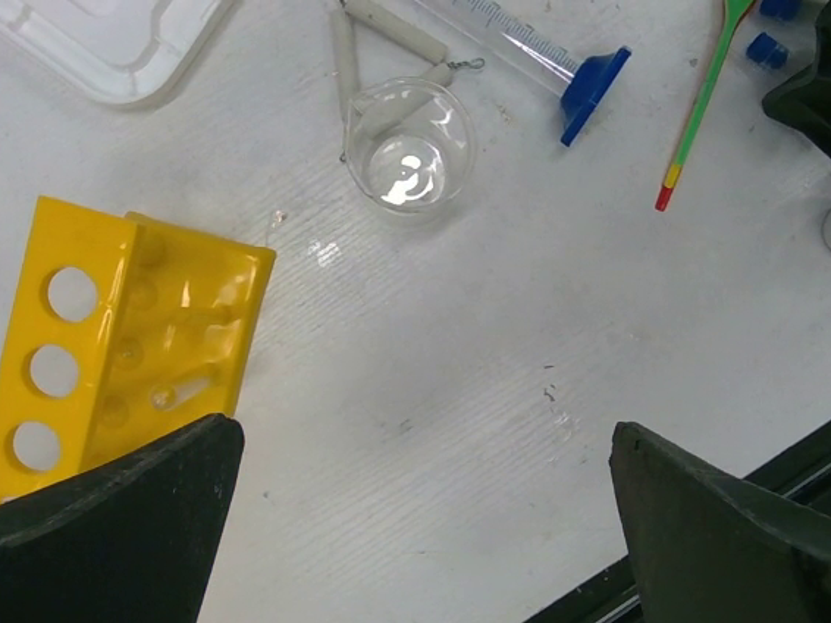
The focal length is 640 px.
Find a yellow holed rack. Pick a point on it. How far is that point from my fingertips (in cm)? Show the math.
Where the fingertips would meet: at (422, 432), depth ≈ 14.9 cm
Yellow holed rack: at (160, 341), depth ≈ 32.7 cm
Forward = object depth - fingertip depth = 32.7 - 14.9 = 17.8 cm
Right of the fingertips ≈ -14.1 cm
Down from the fingertips ≈ -2.7 cm
Distance = sqrt(forward^2 + right^2 + down^2) = sqrt(17.8^2 + (-14.1)^2 + (-2.7)^2) = 22.9 cm
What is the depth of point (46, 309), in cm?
24.9
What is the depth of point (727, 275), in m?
0.36
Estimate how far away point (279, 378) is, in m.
0.35
